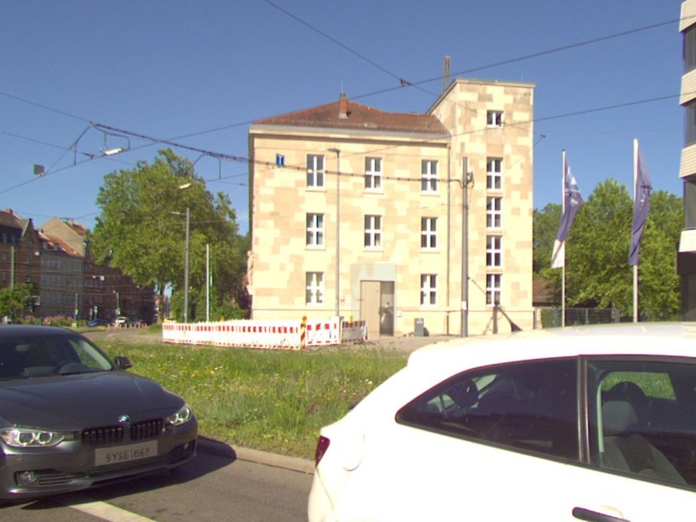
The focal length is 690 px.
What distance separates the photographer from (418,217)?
1712 inches

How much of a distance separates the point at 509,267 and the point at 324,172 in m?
12.7

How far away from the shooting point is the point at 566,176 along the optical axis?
80.6ft

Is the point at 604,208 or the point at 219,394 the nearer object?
the point at 219,394

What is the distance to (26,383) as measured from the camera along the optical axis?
19.8 ft

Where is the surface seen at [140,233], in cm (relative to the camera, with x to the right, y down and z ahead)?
(-1949, -250, 6604)

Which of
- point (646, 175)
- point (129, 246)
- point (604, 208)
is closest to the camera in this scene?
point (646, 175)

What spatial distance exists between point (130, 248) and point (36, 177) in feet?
134

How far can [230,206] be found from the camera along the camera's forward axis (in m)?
70.8

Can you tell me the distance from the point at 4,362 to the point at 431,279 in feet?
130

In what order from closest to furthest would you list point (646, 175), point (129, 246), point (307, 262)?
point (646, 175), point (307, 262), point (129, 246)

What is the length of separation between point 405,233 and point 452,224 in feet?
9.64

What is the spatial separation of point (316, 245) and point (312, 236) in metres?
0.59

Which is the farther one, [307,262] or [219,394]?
[307,262]

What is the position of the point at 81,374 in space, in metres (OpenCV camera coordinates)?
(-2.49, 1.04, 6.50)

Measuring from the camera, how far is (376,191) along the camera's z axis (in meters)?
43.4

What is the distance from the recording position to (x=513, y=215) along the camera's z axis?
4276 cm

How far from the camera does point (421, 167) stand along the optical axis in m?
45.5

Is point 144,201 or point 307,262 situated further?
point 144,201

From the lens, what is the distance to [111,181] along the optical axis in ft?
227

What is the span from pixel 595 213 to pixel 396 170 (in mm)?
31172

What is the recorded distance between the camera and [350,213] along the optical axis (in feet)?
141

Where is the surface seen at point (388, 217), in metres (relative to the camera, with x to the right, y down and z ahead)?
(2.54, -2.60, 43.17)
